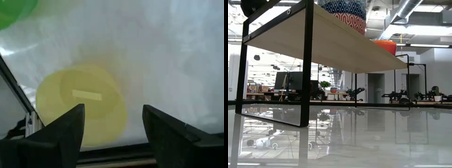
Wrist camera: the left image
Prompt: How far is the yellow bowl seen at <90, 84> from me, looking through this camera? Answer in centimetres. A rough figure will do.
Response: It's about 23 cm away.

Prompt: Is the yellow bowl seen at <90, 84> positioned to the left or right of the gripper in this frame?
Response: Left.

